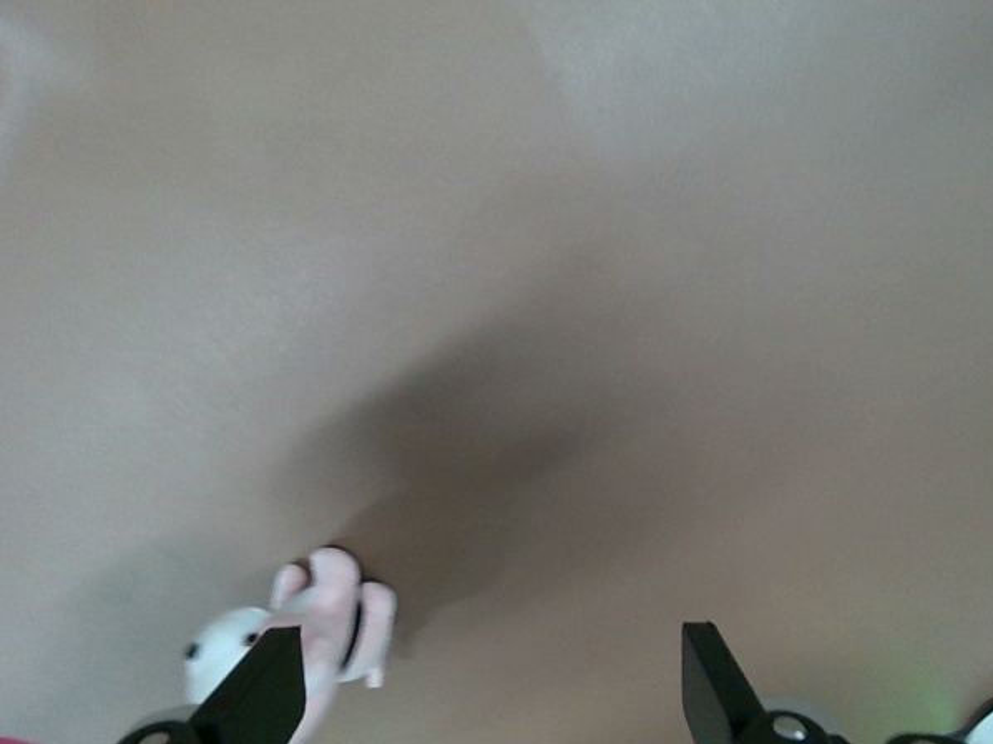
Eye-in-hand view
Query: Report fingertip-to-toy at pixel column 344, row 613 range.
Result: 17.1 inches
